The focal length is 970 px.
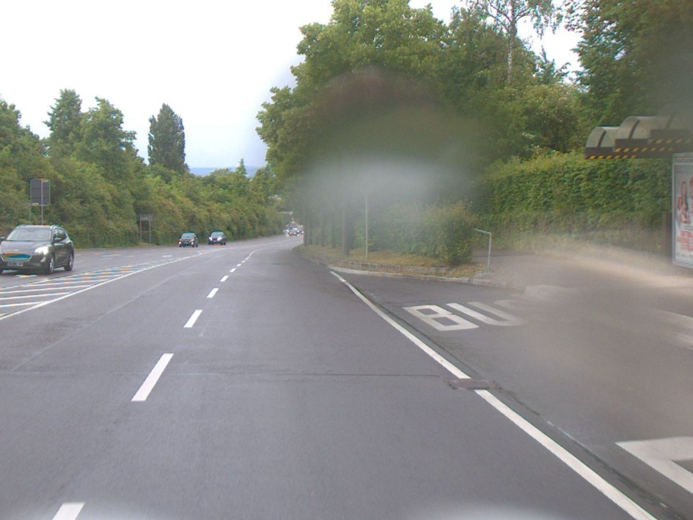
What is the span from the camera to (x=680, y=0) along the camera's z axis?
15.8 metres

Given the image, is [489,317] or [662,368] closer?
[662,368]

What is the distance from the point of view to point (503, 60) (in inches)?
1636

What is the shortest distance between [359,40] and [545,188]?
10.3 m

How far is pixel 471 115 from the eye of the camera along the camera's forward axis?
39035mm

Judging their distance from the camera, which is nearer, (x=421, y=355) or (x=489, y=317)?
(x=421, y=355)

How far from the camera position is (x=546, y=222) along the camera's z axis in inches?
1108

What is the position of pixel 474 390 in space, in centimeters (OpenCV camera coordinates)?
(119, 116, 922)

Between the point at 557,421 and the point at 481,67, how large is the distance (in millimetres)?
37773

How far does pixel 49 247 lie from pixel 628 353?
72.6 feet

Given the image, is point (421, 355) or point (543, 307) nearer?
point (421, 355)

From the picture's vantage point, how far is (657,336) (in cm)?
1235

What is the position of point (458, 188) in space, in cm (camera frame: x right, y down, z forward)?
(477, -293, 4206)

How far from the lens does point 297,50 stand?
114 feet

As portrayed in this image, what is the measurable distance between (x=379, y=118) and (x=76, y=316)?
2036 cm

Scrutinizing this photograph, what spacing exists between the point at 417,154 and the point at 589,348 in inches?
927

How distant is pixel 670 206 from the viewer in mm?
20395

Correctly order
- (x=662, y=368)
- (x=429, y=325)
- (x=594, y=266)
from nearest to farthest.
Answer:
(x=662, y=368) < (x=429, y=325) < (x=594, y=266)

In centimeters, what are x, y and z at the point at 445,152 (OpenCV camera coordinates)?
(406, -421, 4022)

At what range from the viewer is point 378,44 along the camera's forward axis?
36.7 m

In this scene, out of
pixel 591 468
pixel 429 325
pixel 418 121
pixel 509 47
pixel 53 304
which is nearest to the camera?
pixel 591 468

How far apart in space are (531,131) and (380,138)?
878 centimetres

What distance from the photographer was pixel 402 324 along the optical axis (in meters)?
15.5
